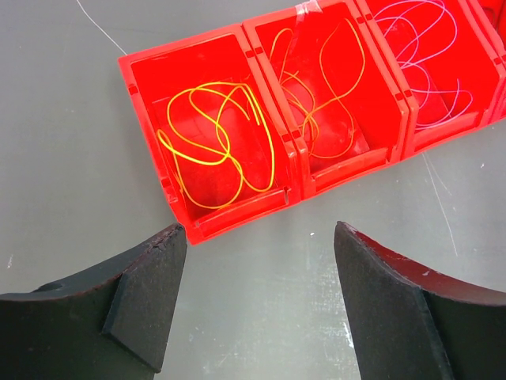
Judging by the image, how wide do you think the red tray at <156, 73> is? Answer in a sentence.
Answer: The span of the red tray at <156, 73> from edge to edge is 11.9 cm.
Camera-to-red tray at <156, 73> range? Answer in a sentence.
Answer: The red tray at <156, 73> sits 29.9 cm from the camera.
